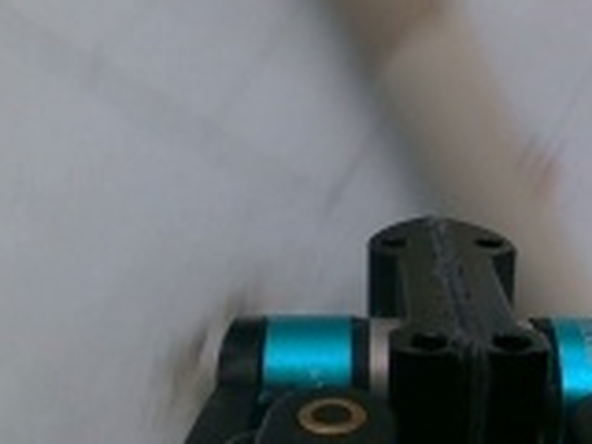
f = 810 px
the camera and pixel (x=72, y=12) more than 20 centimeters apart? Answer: nope
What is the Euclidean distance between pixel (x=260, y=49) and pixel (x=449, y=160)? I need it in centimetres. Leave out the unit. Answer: 3.7
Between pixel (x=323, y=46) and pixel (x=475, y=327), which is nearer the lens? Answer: pixel (x=475, y=327)
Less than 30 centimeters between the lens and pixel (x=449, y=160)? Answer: yep
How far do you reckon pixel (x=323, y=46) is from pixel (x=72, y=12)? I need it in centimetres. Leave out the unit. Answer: 4.5
